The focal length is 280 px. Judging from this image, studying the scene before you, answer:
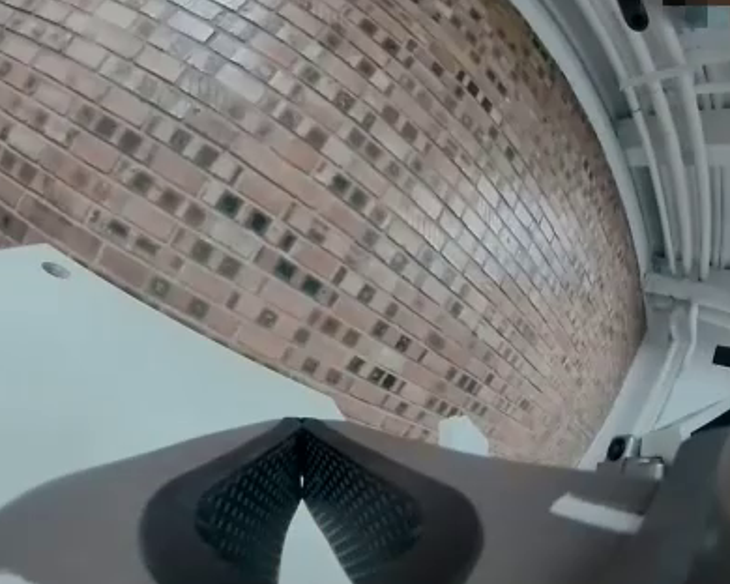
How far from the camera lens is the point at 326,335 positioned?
0.724 meters

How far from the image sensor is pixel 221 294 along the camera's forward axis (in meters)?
0.579

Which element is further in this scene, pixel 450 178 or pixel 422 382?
pixel 422 382

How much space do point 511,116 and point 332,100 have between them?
0.686m

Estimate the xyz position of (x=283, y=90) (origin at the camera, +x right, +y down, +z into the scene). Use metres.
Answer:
(-0.166, -0.465, 0.538)

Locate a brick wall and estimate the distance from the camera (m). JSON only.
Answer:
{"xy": [261, 120], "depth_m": 0.532}

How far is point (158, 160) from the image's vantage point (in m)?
0.450

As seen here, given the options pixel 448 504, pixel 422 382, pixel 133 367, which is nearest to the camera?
pixel 448 504

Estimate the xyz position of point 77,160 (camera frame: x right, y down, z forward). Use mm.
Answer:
(-591, -285, 361)

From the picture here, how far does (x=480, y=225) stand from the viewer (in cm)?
89.0

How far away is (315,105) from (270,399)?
66.9 cm

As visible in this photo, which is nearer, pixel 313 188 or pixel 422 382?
pixel 313 188

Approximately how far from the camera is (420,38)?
0.668 meters

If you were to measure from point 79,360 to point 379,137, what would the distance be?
30.15 inches

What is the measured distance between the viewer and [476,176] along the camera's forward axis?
2.777 feet

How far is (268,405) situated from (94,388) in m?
0.322

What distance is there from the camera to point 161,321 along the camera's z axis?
48.9 centimetres

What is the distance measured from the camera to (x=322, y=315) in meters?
0.705
